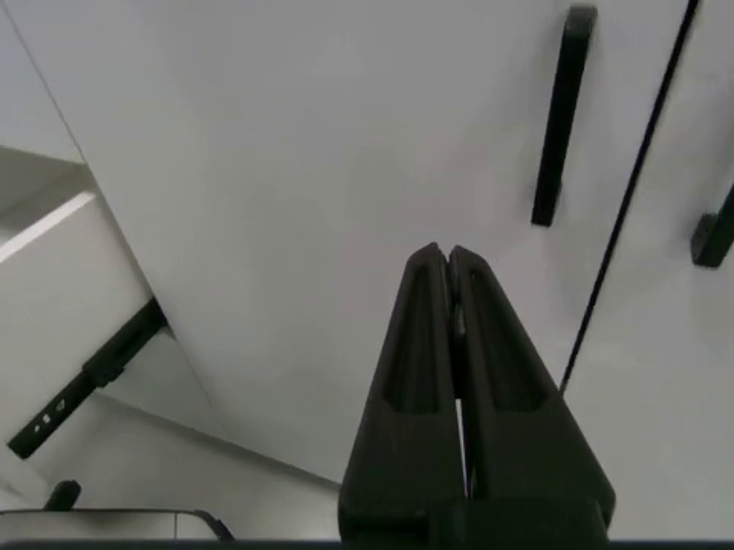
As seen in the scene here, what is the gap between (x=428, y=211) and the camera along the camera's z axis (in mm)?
300

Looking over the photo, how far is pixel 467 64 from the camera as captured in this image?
0.234 meters

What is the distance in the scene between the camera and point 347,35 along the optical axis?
0.249m

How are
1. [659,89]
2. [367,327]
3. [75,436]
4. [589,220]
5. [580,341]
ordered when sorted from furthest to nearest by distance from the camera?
[75,436]
[367,327]
[580,341]
[589,220]
[659,89]

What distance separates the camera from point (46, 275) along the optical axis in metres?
0.428

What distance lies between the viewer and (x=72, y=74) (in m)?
0.348

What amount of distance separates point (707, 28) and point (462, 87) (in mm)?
105

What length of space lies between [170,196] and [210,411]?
0.354 meters

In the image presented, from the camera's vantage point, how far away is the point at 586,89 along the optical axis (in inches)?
8.60

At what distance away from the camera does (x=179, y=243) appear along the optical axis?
16.91 inches

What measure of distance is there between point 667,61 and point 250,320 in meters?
0.377

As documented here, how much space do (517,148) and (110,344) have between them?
42.9cm

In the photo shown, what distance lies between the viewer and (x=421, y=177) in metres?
0.287

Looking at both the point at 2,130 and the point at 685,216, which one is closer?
the point at 685,216

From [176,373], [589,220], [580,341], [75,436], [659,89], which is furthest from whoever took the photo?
[75,436]

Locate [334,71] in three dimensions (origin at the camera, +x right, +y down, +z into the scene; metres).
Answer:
(-0.017, -0.109, 0.266)

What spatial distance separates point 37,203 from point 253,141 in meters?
0.509

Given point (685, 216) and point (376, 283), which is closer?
point (685, 216)

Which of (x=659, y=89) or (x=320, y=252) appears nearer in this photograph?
(x=659, y=89)

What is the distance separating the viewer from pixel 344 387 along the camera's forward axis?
47.7 centimetres

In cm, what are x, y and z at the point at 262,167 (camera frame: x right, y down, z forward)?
(-6.8, -7.1, 33.3)

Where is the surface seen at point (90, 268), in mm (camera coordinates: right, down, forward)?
(-245, -6, 464)

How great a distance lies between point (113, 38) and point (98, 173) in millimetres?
132
